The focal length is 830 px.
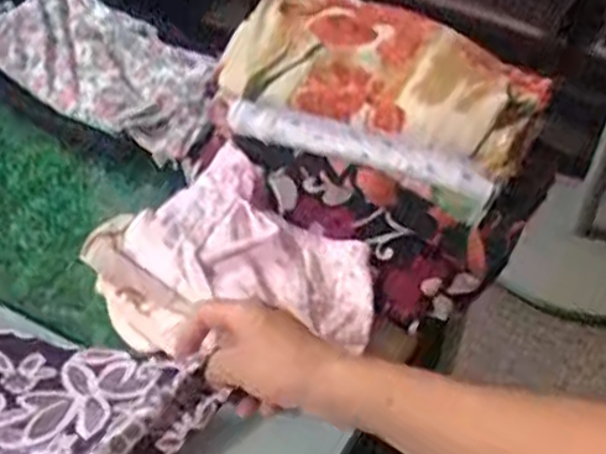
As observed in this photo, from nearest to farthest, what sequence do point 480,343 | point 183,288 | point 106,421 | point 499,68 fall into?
point 106,421, point 183,288, point 499,68, point 480,343

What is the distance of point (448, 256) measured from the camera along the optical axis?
660 millimetres

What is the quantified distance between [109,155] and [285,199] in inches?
8.66

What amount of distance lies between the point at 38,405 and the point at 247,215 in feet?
0.74

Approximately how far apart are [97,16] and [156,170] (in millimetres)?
243

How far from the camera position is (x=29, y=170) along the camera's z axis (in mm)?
825

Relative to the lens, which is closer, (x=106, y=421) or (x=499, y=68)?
(x=106, y=421)

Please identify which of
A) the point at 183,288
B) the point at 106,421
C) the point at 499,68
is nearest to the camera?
the point at 106,421

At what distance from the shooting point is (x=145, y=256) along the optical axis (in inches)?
25.13

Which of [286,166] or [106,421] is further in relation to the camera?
[286,166]

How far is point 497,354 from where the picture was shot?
4.244 feet

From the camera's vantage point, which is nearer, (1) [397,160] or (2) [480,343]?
(1) [397,160]

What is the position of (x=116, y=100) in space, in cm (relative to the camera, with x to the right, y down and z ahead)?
(-18.1, -12.3, 82.0)

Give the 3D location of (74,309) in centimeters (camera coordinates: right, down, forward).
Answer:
(-18.1, 6.6, 67.3)

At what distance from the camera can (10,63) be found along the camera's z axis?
869 millimetres

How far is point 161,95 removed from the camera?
0.85 meters

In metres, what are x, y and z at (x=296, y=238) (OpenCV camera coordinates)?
(-0.005, 0.009, 0.689)

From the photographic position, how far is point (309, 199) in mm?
707

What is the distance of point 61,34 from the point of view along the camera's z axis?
910 millimetres

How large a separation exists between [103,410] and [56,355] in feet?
0.26

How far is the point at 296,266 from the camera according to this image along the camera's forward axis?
66.0 centimetres

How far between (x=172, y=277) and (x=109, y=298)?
6.1 centimetres

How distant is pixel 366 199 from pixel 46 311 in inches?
10.62
